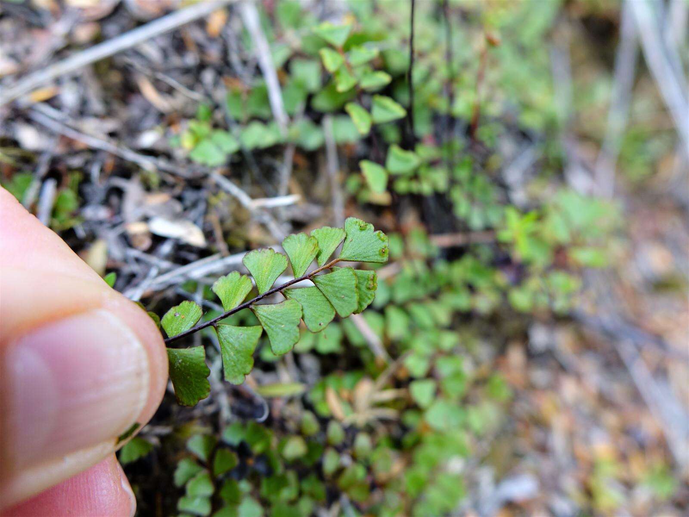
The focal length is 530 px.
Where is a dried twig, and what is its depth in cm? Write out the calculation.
Location: (103, 144)
Endpoints: (29, 114), (187, 176)
Size in the image = √((187 − 29)² + (176 − 114)²) = 170 px
Physical size ≈ 2.7 cm
Depth = focal length × physical size / size in the image = 530 × 2.7 / 170 = 8.4 cm
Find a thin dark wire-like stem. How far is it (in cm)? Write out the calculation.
Location: (250, 303)
Endpoints: (166, 343), (338, 260)
Size in the image = √((338 − 166)² + (343 − 260)²) = 191 px
Physical size ≈ 1.9 cm
Depth = focal length × physical size / size in the image = 530 × 1.9 / 191 = 5.3 cm
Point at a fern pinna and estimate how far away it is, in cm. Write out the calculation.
Location: (280, 314)
Endpoints: (171, 368), (384, 234)
Size in the image = √((384 − 171)² + (368 − 234)²) = 252 px
Physical size ≈ 2.6 cm
Depth = focal length × physical size / size in the image = 530 × 2.6 / 252 = 5.5 cm
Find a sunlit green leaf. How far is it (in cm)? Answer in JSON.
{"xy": [189, 374], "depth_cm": 5.3}
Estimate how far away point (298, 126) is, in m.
0.092
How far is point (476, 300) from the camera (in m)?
0.104
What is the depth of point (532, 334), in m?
0.118
